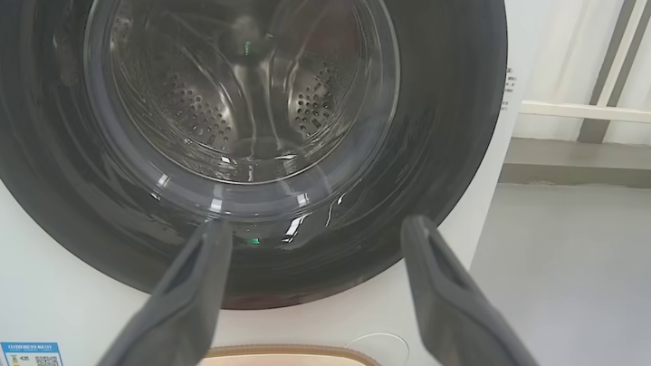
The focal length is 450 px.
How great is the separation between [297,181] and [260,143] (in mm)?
61

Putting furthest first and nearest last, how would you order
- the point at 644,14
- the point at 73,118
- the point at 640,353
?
1. the point at 644,14
2. the point at 640,353
3. the point at 73,118

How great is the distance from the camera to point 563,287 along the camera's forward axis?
0.97m

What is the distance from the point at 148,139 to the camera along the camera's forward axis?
46.4 centimetres

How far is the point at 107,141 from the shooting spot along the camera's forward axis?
43.6cm

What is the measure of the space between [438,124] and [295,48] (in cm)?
16.0

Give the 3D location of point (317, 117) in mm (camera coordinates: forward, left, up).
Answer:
(475, 8, 70)

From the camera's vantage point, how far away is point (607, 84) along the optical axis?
1.52 metres

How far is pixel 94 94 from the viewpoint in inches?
16.38

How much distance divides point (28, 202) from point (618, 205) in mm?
1504

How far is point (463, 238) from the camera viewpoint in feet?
1.79

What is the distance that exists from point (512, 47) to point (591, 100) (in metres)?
1.35

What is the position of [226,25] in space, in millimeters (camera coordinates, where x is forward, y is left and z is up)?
(419, 95, 152)

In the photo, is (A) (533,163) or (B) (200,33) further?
(A) (533,163)

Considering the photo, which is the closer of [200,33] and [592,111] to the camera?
[200,33]

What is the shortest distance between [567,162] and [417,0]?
1341mm

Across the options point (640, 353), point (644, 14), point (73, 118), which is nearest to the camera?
point (73, 118)

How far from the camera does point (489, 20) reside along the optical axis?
38.3 centimetres

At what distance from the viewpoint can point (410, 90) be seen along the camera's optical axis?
0.42 metres

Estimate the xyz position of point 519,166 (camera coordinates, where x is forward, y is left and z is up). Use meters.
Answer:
(1.472, -0.638, 0.055)

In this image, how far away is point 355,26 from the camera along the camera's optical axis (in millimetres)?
415

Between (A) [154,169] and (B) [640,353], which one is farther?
(B) [640,353]

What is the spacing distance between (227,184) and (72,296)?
22.0 centimetres
